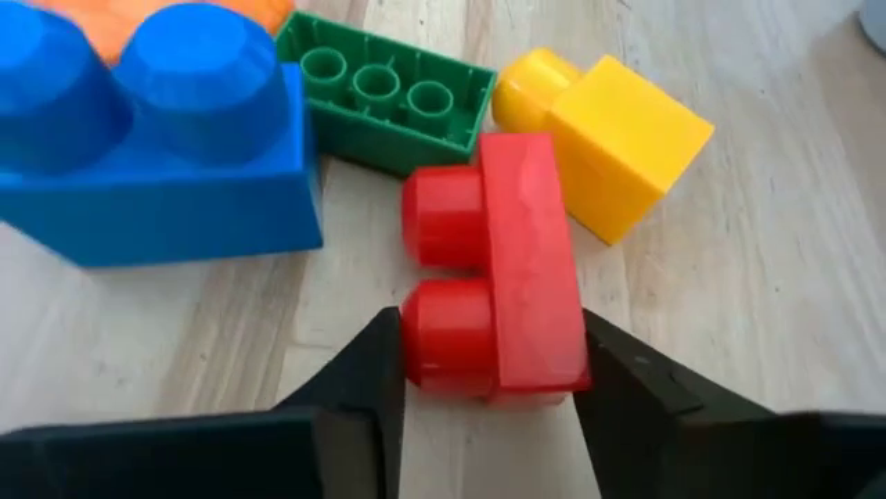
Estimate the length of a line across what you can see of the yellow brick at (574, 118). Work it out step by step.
Physical size ≈ 5.4 cm
Edge pixels: (510, 68), (666, 189)
Apparent size = √((666 - 510)² + (189 - 68)²) = 197 px
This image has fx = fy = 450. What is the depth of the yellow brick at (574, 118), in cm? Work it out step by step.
Distance = focal length · physical size / apparent size = 450 · 5.4 / 197 = 12.3 cm
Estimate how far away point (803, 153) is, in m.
0.16
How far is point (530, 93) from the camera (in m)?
0.12
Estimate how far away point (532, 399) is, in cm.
9.6
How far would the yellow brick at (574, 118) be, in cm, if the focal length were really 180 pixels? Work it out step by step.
Distance = focal length · physical size / apparent size = 180 · 5.4 / 197 = 4.9 cm
